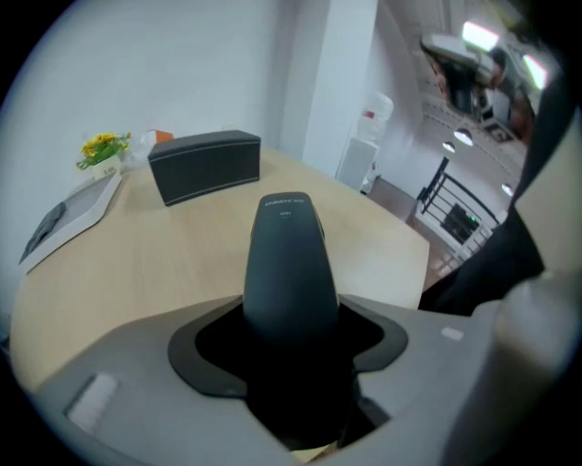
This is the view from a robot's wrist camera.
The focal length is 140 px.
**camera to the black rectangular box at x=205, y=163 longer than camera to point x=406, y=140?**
no

